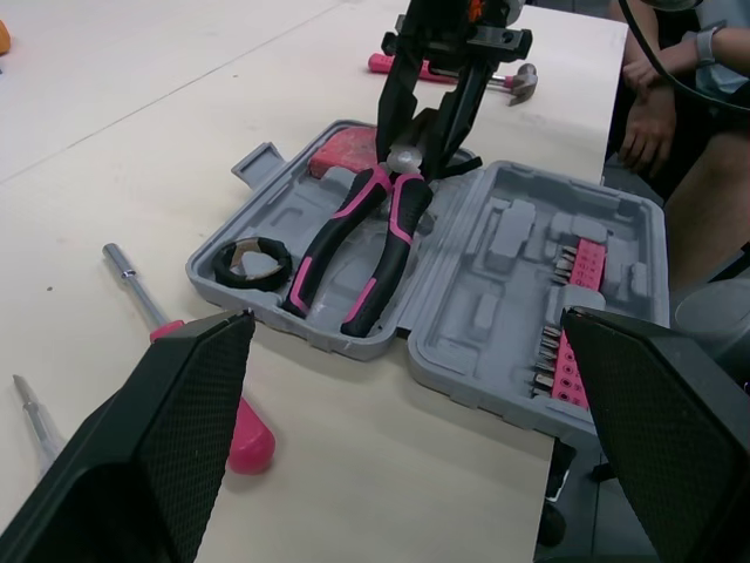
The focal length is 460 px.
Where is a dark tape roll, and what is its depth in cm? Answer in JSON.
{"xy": [227, 258], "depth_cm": 26.9}
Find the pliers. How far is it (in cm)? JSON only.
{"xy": [379, 182], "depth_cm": 27.0}
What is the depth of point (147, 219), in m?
0.31
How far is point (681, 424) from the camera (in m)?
0.07
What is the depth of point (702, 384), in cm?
6.4
